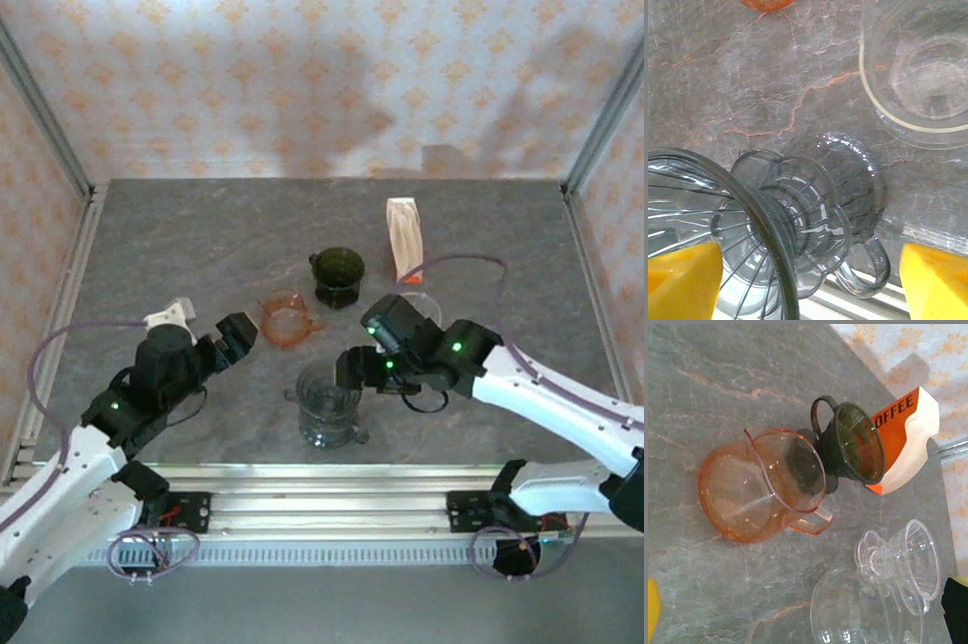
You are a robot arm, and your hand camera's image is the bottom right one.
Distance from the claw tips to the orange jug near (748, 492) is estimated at 0.183 m.
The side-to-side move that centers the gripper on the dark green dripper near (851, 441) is 0.068 m to the right.
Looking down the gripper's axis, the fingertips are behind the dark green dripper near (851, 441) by 0.307 m.
